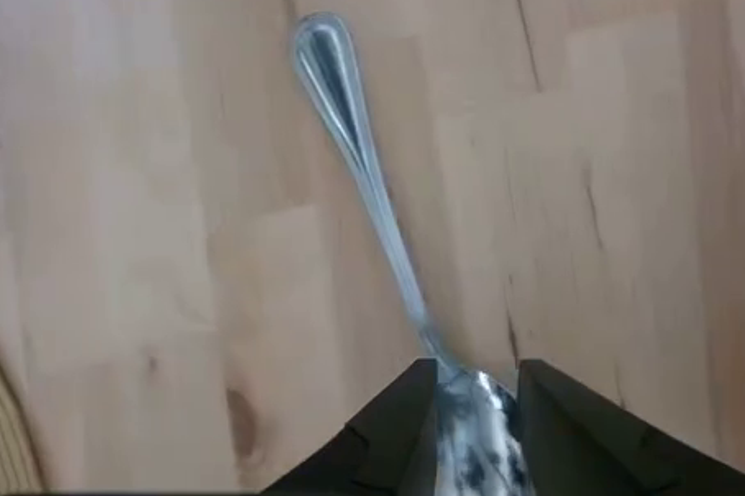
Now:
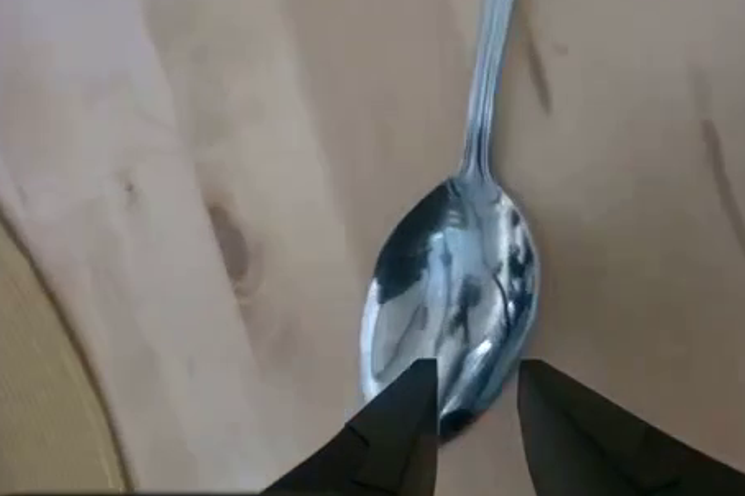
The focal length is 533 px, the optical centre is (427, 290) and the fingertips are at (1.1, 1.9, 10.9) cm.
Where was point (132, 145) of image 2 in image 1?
[159, 326]
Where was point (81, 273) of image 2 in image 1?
[75, 427]
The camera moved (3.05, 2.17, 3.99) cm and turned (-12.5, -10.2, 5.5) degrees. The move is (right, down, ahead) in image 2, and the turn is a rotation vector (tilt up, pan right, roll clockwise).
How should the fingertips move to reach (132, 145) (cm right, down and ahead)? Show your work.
Match in image 1: (159, 326)
Lens distortion: small
With the camera's turn undone = (159, 326) rotated by (12.5, 10.2, -5.5) degrees = (267, 230)
Disparity in x = 267 - 132 = 135 px
Pixels from centre = 267 - 427 = -160 px
Depth = (focal length * move right - pixels from centre * move ahead) / disparity = (533 * 3.05 - (-160) * 3.99) / 135 = (1625.65 - (-638.4)) / 135 = 2264.05 / 135 = 16.8 cm
Right of the camera = (x - centre x) * depth / focal length = (132 - 427) * 16.8 / 533 = -9.3 cm
Down from the camera = (y - centre y) * depth / focal length = (145 - 290) * 16.8 / 533 = -4.6 cm
Offset = (right, down, depth) - fingertips = (-9.3, -4.6, 16.8) - (1.1, 1.9, 10.9) = (-10.4, -6.5, 5.9) cm
Between the fingers? no
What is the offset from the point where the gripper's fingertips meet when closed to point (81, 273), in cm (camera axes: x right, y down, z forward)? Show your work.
Match in image 1: (75, 427)
Lens distortion: small
With the camera's turn undone = (75, 427) rotated by (12.5, 10.2, -5.5) degrees = (215, 326)
Disparity in x = 215 - 81 = 134 px
Pixels from centre = 215 - 427 = -212 px
Depth = (focal length * move right - pixels from centre * move ahead) / disparity = (533 * 3.05 - (-212) * 3.99) / 134 = (1625.65 - (-845.88)) / 134 = 2471.53 / 134 = 18.4 cm
Right of the camera = (x - centre x) * depth / focal length = (81 - 427) * 18.4 / 533 = -11.9 cm
Down from the camera = (y - centre y) * depth / focal length = (273 - 290) * 18.4 / 533 = -0.6 cm
Offset = (right, down, depth) - fingertips = (-11.9, -0.6, 18.4) - (1.1, 1.9, 10.9) = (-13.0, -2.5, 7.5) cm
Between the fingers? no
